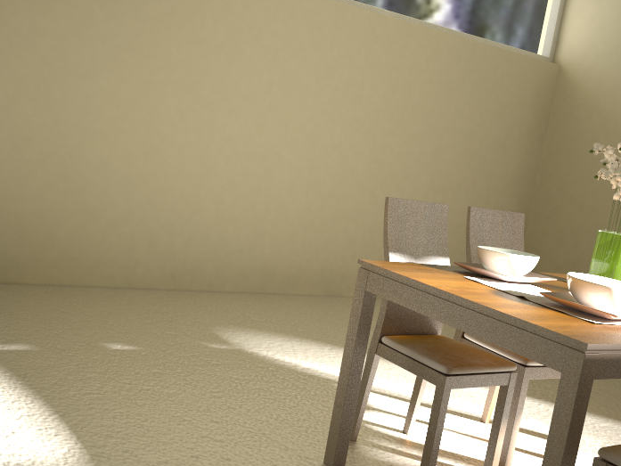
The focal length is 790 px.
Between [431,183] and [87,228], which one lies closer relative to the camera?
[87,228]

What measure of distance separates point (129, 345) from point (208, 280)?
1.59 meters

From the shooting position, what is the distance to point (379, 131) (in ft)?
20.3

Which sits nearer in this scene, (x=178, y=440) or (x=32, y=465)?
(x=32, y=465)

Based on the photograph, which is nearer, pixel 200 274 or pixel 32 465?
pixel 32 465

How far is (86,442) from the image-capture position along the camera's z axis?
280cm

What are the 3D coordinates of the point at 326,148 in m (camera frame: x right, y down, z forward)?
(0.12, -0.64, 5.93)

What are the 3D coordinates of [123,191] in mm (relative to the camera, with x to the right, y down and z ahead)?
(-1224, -274, 5110)

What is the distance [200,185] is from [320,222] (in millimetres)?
1070

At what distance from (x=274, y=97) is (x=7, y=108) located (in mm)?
1854

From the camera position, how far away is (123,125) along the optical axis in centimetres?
502

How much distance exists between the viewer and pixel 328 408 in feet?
11.9

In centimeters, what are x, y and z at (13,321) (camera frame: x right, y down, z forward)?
(-155, 46, 407)

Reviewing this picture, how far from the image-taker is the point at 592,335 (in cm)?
224

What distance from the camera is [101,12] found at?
4802 mm

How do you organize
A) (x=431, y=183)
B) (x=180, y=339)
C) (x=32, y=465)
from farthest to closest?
(x=431, y=183) → (x=180, y=339) → (x=32, y=465)

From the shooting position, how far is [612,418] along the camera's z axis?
14.2ft

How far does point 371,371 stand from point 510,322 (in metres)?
0.99

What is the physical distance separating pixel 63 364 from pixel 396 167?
11.5 feet

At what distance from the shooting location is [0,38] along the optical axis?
4508mm

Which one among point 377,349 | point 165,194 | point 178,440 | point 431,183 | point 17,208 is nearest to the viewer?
point 178,440

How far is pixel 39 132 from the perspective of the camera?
4737 mm

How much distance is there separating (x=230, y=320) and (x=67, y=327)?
1109mm
